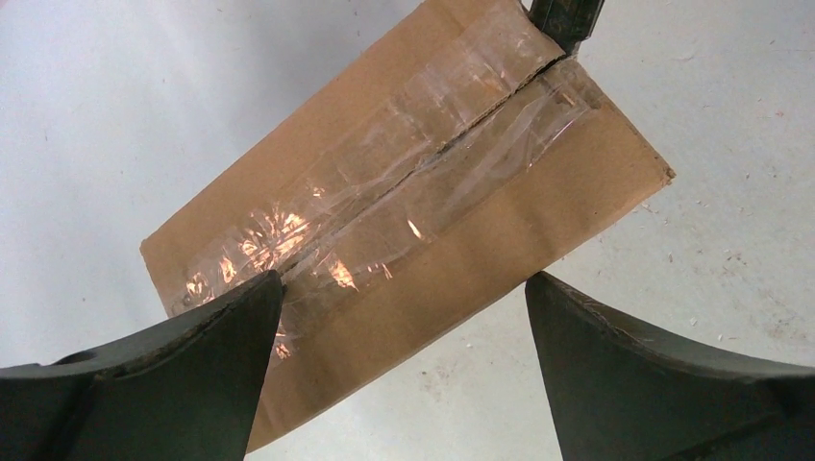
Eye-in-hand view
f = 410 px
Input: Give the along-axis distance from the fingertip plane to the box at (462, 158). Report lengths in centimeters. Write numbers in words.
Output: two centimetres
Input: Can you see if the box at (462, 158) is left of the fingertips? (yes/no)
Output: no
